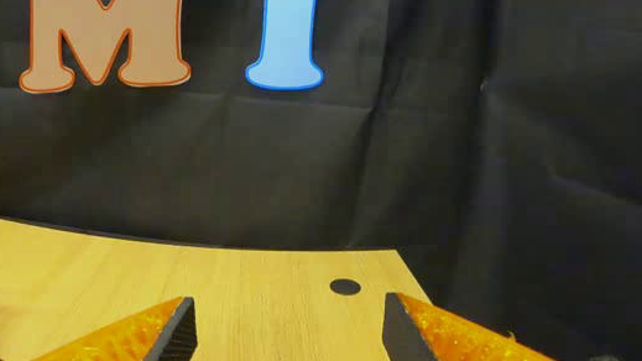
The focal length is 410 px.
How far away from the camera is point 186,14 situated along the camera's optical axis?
660mm

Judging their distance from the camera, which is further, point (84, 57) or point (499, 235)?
point (499, 235)

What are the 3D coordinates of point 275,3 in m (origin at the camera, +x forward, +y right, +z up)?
(0.686, -0.077, 0.372)

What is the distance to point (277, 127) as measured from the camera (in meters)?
0.77

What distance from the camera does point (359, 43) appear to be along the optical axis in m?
0.74

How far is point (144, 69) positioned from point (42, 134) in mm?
263

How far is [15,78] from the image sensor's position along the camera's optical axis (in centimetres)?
61.6

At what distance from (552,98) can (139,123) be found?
80.0 centimetres

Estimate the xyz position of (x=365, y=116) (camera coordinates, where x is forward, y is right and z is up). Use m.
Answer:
(0.785, 0.089, 0.141)

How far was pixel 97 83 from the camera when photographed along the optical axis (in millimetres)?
665

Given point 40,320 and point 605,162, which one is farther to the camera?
point 605,162

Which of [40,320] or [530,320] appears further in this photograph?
[530,320]

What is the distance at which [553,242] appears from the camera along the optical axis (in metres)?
0.71

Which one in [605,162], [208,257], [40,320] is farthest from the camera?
[208,257]

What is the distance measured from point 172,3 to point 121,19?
10.3cm

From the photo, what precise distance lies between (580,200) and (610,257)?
0.450ft

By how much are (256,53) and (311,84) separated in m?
0.12

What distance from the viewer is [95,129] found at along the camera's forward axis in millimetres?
694

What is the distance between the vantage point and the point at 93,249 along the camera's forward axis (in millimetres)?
696

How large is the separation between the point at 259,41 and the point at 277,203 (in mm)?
362

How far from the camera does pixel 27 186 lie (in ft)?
2.29

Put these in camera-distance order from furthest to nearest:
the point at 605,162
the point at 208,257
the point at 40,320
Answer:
1. the point at 208,257
2. the point at 605,162
3. the point at 40,320

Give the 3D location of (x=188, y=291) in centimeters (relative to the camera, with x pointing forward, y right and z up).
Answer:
(62.7, -21.3, -21.0)
